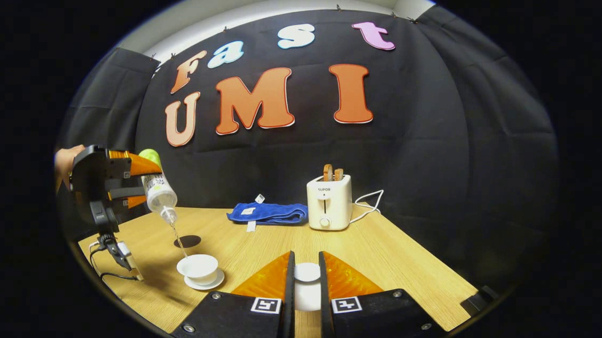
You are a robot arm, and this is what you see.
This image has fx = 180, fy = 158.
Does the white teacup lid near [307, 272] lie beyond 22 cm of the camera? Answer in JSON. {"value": false}
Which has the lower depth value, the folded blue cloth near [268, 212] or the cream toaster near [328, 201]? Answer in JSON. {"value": "cream toaster"}
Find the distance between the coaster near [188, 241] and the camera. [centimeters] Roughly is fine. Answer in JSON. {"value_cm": 39}
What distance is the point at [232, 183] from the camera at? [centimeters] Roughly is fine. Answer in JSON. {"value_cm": 73}
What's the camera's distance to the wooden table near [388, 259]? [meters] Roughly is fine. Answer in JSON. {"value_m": 0.27}
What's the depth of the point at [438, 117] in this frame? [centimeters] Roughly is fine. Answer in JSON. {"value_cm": 44}
